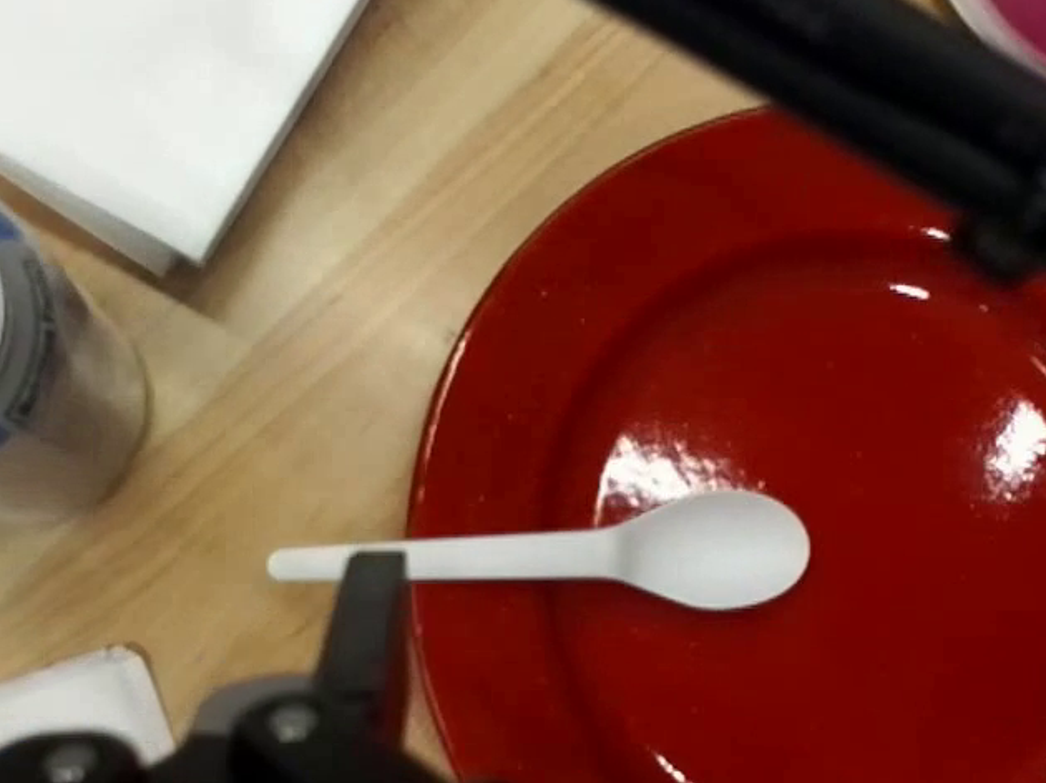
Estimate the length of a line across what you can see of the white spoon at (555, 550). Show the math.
Real size ≈ 14.9 cm
Edges: (278, 550), (809, 550)
Size in the image = 809 − 278 = 531 px
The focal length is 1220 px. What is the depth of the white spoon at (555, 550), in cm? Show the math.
Depth = focal length × real size / size in the image = 1220 × 14.9 / 531 = 34.2 cm
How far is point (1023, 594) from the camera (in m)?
0.359
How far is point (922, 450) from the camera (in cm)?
35.9
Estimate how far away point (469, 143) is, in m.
0.363
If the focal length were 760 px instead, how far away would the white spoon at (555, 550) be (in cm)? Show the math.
Depth = focal length × real size / size in the image = 760 × 14.9 / 531 = 21.3 cm
